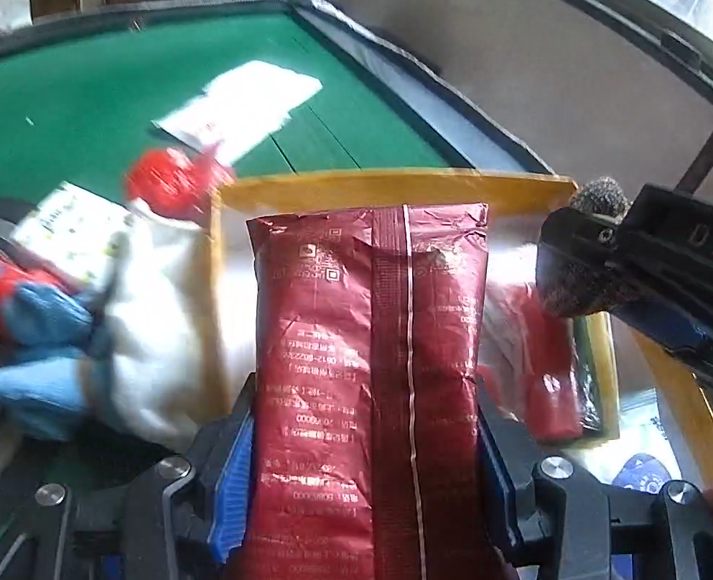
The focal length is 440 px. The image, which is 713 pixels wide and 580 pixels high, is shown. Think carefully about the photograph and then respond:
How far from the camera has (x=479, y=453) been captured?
0.310ft

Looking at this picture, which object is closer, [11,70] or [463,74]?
[11,70]

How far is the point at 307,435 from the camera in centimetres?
9.9

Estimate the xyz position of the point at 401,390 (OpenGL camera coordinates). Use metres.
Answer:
(0.011, -0.024, -0.104)

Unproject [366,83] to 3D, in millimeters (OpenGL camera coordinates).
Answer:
(9, 199, -397)

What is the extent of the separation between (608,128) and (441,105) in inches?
27.22

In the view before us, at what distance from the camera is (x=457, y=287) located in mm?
115

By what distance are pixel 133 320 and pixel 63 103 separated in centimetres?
28.3

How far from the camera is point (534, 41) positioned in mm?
911

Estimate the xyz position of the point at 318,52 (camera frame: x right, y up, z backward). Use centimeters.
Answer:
(-4.2, 25.3, -42.6)

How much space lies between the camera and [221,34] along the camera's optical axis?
42.1 centimetres

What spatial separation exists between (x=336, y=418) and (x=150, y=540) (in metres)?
0.05

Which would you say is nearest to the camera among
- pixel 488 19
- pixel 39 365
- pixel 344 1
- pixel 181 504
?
pixel 181 504

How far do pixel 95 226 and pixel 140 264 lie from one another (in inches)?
2.14

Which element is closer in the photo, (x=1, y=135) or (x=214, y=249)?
(x=214, y=249)

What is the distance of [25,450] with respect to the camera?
0.14 metres

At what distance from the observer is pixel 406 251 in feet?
0.39

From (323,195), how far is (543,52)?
3.227 ft

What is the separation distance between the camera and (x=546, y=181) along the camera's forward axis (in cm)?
25.5

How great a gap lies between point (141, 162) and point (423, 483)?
22.7cm

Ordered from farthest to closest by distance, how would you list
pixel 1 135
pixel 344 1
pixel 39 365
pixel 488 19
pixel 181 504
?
1. pixel 344 1
2. pixel 488 19
3. pixel 1 135
4. pixel 39 365
5. pixel 181 504

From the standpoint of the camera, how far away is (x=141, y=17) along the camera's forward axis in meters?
0.41

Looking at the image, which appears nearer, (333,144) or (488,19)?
(333,144)
